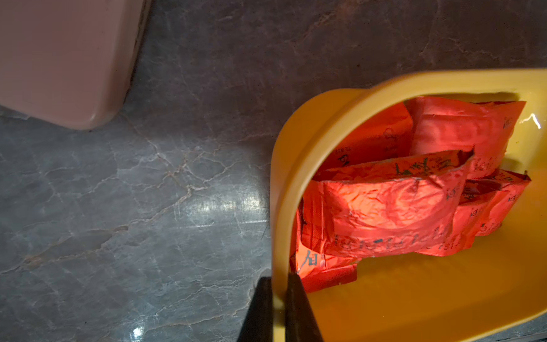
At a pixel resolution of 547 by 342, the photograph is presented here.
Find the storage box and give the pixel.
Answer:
(306, 150)

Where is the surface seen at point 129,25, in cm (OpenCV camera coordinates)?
(-6.6, -6.3, 9.7)

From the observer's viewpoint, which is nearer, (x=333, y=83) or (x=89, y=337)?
(x=333, y=83)

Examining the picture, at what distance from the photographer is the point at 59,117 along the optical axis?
0.333 ft

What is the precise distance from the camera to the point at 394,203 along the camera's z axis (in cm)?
9.9

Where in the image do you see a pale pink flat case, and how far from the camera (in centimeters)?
[53, 45], 9.1 centimeters

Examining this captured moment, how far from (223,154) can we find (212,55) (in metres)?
0.06

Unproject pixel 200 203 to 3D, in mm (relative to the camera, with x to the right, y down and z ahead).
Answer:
(-54, 23, 157)

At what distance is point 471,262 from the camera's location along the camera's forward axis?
0.18 metres

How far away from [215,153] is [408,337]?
178mm

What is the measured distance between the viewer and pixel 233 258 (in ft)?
0.58

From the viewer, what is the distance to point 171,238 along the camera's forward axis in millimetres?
164

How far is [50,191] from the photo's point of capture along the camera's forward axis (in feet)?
0.46

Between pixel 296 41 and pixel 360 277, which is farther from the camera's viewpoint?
pixel 360 277

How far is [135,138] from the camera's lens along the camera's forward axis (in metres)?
0.14

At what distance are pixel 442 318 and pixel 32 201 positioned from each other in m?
0.29

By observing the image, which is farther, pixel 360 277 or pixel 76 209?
pixel 360 277

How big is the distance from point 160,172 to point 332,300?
0.499 ft

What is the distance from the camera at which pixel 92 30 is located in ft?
0.30
